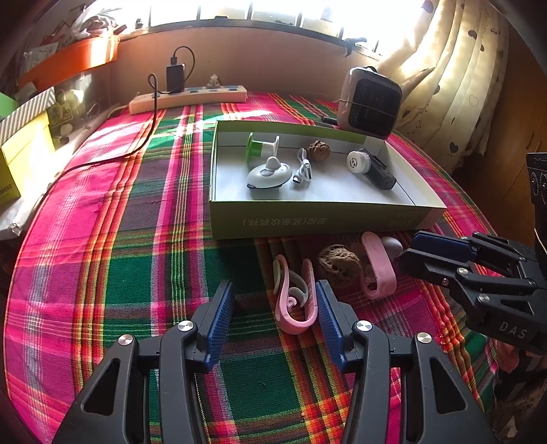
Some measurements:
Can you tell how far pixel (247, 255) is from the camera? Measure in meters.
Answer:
0.146m.
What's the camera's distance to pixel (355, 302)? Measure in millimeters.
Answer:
133mm.
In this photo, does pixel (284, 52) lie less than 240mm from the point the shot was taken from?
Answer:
No.
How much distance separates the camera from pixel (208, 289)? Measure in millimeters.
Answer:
125mm.
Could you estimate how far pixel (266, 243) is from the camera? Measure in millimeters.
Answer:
155mm.
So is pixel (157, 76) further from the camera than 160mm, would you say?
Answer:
Yes.
